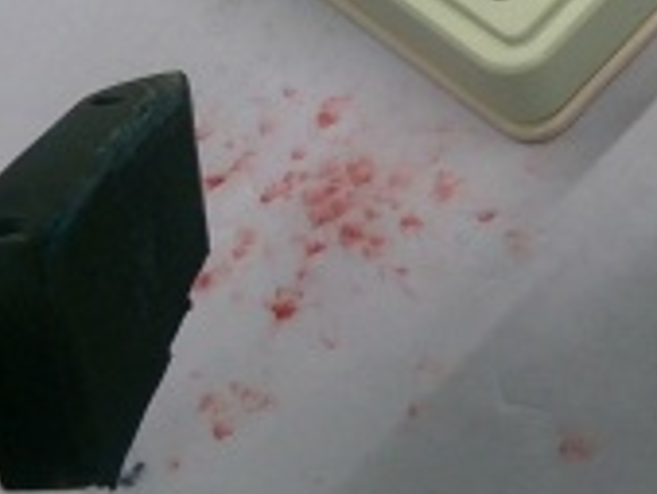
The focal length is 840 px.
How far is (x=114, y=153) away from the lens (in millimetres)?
89

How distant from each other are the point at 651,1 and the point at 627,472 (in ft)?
0.236

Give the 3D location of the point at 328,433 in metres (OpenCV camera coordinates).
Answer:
(0.001, 0.028, 0.132)

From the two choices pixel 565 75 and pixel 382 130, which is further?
pixel 382 130

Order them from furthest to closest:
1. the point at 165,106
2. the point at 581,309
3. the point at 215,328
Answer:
1. the point at 215,328
2. the point at 581,309
3. the point at 165,106

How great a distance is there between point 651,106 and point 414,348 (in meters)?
0.054

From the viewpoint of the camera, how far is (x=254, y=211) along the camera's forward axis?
0.153 m

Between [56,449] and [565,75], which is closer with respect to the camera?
[56,449]

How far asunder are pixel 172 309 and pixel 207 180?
6.4 cm

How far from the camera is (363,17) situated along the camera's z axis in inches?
6.12

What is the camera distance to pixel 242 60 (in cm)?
16.8

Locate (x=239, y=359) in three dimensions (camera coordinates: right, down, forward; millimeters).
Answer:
(-14, 18, 144)

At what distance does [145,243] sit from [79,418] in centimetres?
2.1

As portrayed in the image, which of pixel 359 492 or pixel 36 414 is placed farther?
pixel 359 492

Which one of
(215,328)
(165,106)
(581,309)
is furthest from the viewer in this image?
(215,328)

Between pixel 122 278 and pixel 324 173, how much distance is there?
67 mm

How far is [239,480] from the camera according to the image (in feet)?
0.445

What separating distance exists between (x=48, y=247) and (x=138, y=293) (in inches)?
0.68

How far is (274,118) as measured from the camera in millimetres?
159

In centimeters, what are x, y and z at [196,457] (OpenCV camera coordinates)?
(-2.0, 3.3, 14.0)

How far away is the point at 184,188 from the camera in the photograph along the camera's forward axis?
10.4cm

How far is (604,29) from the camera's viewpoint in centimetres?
12.2

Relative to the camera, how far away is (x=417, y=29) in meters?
0.133
